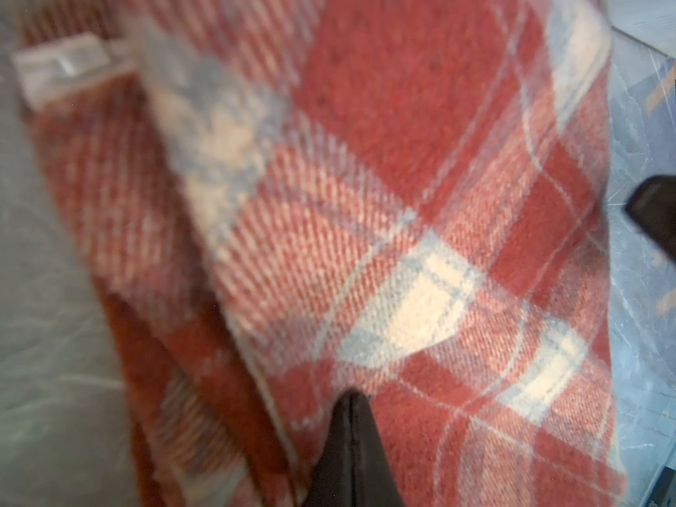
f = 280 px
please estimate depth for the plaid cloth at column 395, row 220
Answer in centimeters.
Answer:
I'd estimate 8.0 centimeters.
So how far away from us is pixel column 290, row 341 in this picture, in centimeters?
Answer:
About 7.7 centimeters from the camera.
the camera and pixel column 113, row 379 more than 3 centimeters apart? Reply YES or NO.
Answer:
YES
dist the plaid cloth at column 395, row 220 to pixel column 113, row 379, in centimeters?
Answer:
It comes to 8.5 centimeters.
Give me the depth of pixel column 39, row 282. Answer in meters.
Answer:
Depth: 0.071 meters.
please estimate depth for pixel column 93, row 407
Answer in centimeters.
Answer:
That's 7.6 centimeters.
